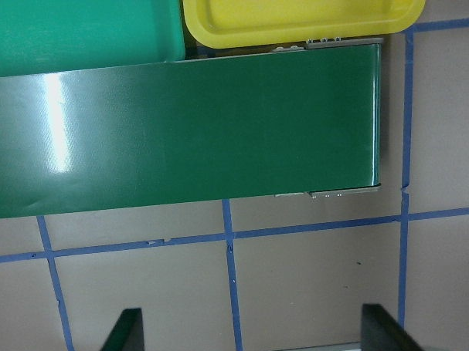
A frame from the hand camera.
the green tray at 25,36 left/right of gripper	left
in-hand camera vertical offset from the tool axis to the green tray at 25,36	up by 20.2cm
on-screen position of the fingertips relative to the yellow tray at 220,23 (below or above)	below
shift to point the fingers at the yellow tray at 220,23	left by 1.6cm, up by 21.6cm
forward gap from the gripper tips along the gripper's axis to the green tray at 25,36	28.0cm
